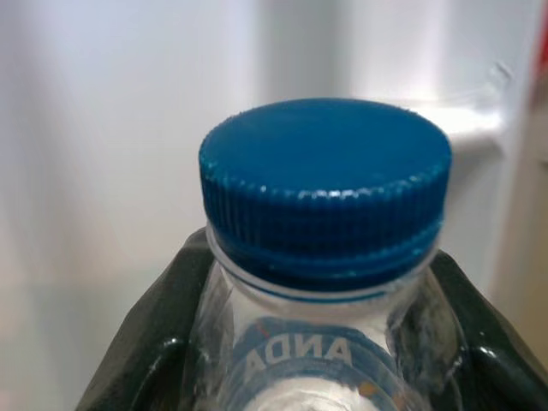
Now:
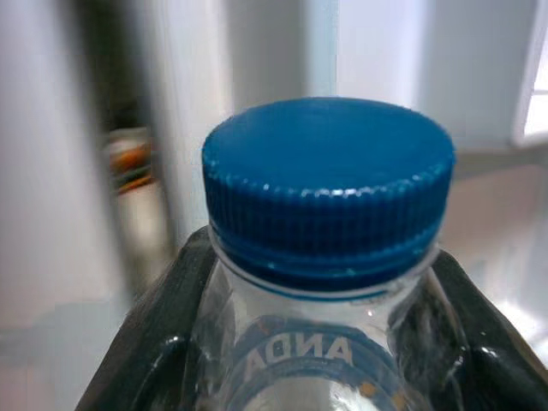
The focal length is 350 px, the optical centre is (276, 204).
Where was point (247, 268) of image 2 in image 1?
on the gripper
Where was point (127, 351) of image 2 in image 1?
on the gripper
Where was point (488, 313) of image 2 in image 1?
on the gripper
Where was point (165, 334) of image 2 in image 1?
on the gripper
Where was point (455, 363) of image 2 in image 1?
on the gripper
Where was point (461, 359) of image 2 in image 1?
on the gripper
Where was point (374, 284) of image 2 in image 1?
on the gripper
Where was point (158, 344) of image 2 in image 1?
on the gripper
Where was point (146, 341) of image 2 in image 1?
on the gripper
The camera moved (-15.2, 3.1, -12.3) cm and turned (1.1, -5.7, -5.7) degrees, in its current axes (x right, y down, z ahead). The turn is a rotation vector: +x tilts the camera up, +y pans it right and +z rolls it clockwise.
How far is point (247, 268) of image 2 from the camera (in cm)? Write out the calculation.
Match in image 1: it moves with the camera, so can't triangulate
Depth by eye ≈ 6.4 cm
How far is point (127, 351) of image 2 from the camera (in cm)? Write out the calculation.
Match in image 1: it moves with the camera, so can't triangulate
Depth by eye ≈ 5.9 cm
